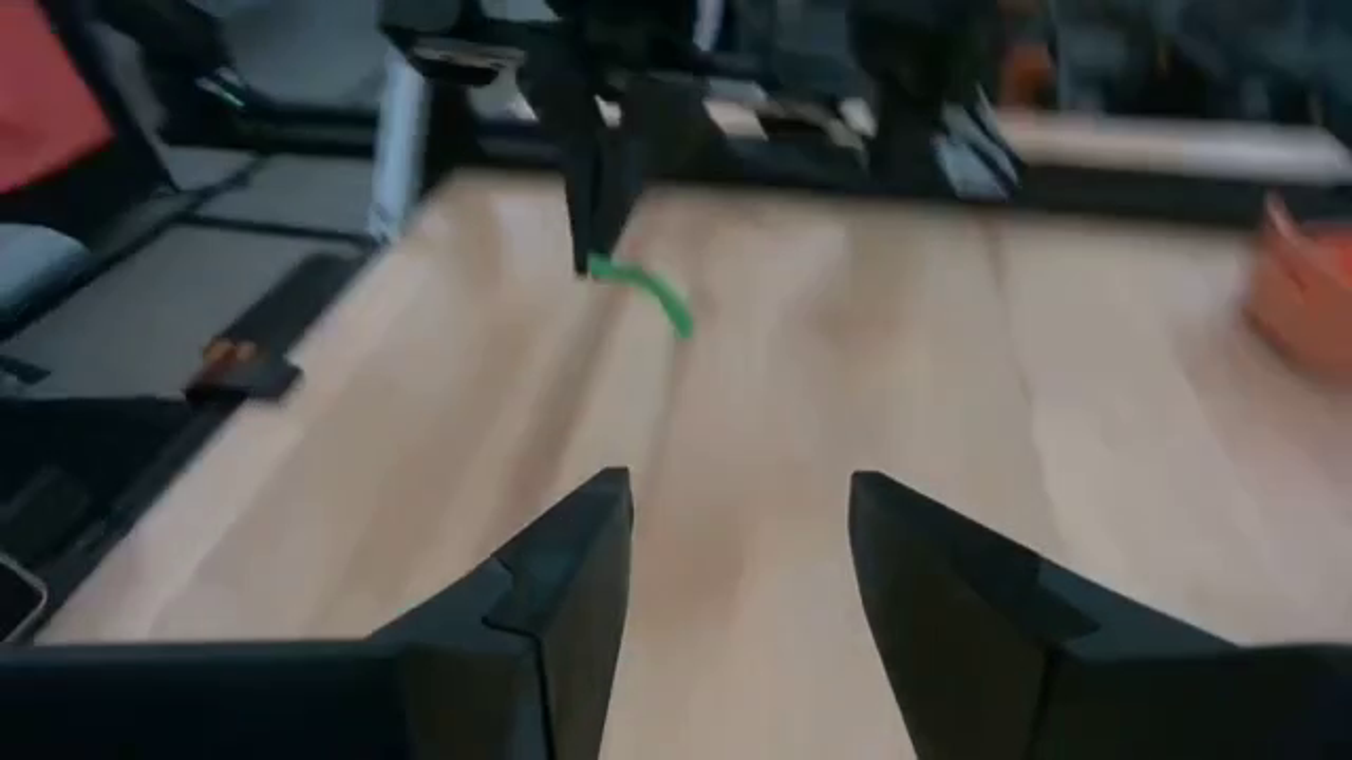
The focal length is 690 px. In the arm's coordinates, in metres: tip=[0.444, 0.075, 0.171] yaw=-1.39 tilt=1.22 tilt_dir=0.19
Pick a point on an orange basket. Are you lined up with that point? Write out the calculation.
Orange basket: at (1302, 267)
Spot straight below the gripper: below the picture
Gap right in the picture: about 0.328 m
Gap up in the picture: about 0.256 m
Picture right, in the arm's axes = (cos(yaw), sin(yaw)) = (cos(-1.39), sin(-1.39)) = (0.180, -0.984)
Picture up, in the arm's axes = (-sin(yaw), cos(yaw)) = (0.984, 0.180)
Move = gap right * picture right + gap up * picture up = 0.328 * (0.180, -0.984) + 0.256 * (0.984, 0.180) = (0.311, -0.277) m
Target = tip + move = (0.444, 0.075) + (0.311, -0.277) = (0.755, -0.202) m
Distance to move = sqrt(0.311^2 + (-0.277)^2) = 0.416 m
Lined up (within 0.02 m)? 0.416 >= 0.02, so no
